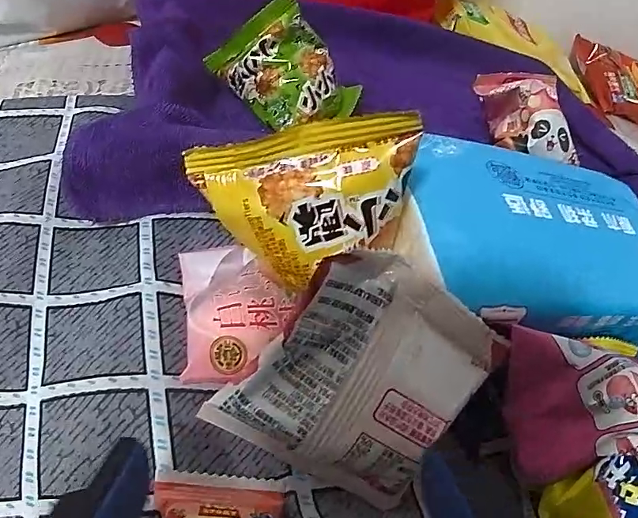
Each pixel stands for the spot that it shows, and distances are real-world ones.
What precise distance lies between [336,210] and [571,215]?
0.10 meters

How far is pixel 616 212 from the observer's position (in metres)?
0.19

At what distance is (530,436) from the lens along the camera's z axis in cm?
13.5

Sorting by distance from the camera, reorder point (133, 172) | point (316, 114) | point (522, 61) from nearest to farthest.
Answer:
point (133, 172) → point (316, 114) → point (522, 61)

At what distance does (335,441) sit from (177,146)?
0.12 meters

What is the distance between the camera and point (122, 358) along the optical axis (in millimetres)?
149

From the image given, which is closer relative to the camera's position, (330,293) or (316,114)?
(330,293)

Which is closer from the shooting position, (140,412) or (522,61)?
(140,412)

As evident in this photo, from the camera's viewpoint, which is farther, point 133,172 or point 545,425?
point 133,172

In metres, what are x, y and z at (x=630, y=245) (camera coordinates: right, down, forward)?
(0.133, -0.010, 0.177)

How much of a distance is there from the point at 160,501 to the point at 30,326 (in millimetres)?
78

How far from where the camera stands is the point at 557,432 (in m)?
0.13

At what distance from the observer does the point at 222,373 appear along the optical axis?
13.7 centimetres

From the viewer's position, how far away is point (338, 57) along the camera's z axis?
0.34 m

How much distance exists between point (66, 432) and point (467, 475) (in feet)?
0.38

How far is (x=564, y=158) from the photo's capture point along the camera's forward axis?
269 millimetres

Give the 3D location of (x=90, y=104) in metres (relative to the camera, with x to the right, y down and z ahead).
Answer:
(-0.119, -0.086, 0.230)

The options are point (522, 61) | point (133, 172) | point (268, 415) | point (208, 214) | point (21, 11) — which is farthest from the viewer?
point (522, 61)

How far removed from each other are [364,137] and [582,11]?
577 millimetres

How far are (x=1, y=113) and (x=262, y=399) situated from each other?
0.687 ft

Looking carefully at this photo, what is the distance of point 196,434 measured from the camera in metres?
0.14

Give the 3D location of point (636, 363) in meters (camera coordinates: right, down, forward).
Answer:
(0.097, 0.028, 0.122)

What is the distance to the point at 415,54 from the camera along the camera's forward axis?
0.36 meters
